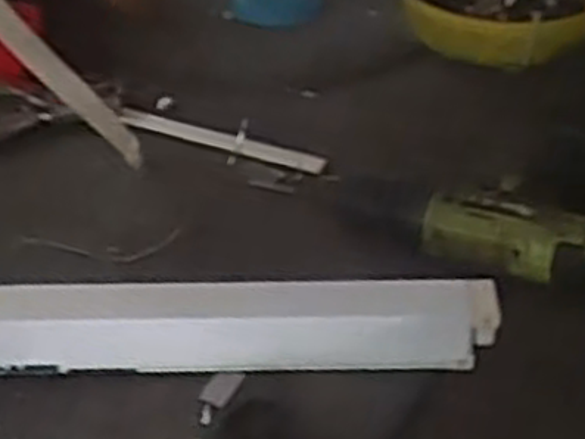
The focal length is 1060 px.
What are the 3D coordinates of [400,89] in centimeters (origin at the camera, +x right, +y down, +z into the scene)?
(8.8, -10.7, 87.0)

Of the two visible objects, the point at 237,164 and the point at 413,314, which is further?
the point at 237,164

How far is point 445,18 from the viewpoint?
0.867m

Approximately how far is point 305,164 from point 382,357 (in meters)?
0.208

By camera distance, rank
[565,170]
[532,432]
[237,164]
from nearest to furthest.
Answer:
[532,432], [565,170], [237,164]

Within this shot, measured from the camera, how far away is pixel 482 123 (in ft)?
2.637

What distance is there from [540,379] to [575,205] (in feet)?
0.392

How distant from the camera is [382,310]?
60.4 cm

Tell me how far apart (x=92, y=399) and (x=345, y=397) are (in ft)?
0.491

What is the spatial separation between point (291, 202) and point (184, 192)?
8.4 cm

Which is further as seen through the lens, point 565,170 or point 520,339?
point 565,170

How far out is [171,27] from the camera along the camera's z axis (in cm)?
94.2

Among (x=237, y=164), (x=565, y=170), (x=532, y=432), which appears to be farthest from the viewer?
(x=237, y=164)

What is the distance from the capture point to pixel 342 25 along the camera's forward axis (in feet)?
3.114

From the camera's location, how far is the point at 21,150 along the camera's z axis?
2.652ft

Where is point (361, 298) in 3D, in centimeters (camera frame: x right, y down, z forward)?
(4.0, 4.5, 60.9)

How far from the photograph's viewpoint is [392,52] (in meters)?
0.911

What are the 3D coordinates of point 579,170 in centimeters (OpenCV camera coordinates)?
(19.5, -3.4, 72.3)

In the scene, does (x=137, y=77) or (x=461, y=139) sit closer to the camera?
(x=461, y=139)

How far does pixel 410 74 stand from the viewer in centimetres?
88.4

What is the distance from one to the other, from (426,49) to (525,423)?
0.403 meters

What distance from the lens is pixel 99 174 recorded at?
80.1 centimetres

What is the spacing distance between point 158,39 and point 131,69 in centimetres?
5.1
